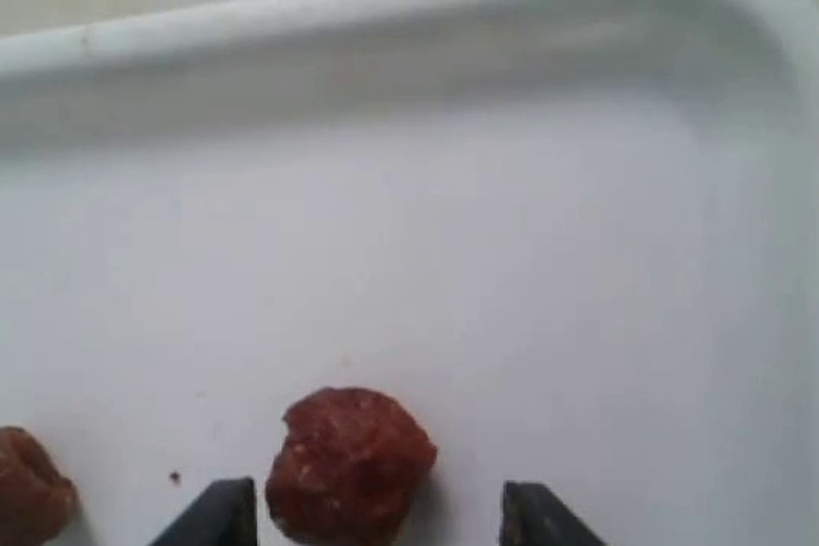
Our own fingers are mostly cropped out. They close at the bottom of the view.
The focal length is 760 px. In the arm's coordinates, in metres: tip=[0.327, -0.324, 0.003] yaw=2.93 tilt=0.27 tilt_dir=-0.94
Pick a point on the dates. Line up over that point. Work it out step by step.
Dates: at (347, 472)
Where the gripper would land: (386, 536)
Gap right in the picture ≈ -0.006 m
Gap up in the picture ≈ 0.011 m
Picture right, in the arm's axes = (cos(yaw), sin(yaw)) = (cos(2.93), sin(2.93)) = (-0.978, 0.210)
Picture up, in the arm's axes = (-sin(yaw), cos(yaw)) = (-0.210, -0.978)
Move = gap right × picture right + gap up × picture up = -0.006 × (-0.978, 0.210) + 0.011 × (-0.210, -0.978) = (0.004, -0.012) m
New position = tip + move = (0.327, -0.324) + (0.004, -0.012) = (0.331, -0.336) m
Length of the move = √(0.004² + (-0.012)²) = 0.013 m
Lined up already (within 0.02 m)? 0.013 < 0.02, so yes
